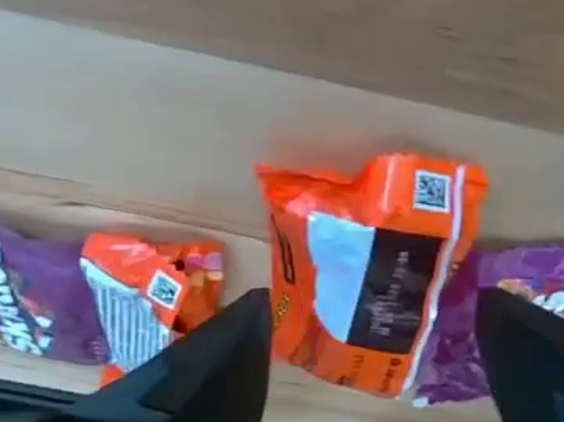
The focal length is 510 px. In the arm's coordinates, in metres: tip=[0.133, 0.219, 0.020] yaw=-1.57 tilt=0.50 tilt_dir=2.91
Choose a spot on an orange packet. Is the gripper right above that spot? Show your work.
Orange packet: at (371, 271)
Spot straight below the gripper: (389, 284)
Gap right in the picture ≈ -0.004 m
Gap up in the picture ≈ 0.003 m
Picture right, in the arm's axes = (cos(yaw), sin(yaw)) = (cos(-1.57), sin(-1.57)) = (0.001, -1.000)
Picture up, in the arm's axes = (-sin(yaw), cos(yaw)) = (1.000, 0.001)
Move = gap right × picture right + gap up × picture up = -0.004 × (0.001, -1.000) + 0.003 × (1.000, 0.001) = (0.003, 0.004) m
Goal = tip + move = (0.133, 0.219) + (0.003, 0.004) = (0.136, 0.223) m
Length of the move = √(0.003² + 0.004²) = 0.005 m
Lined up (within 0.02 m)? 0.005 < 0.02, so yes
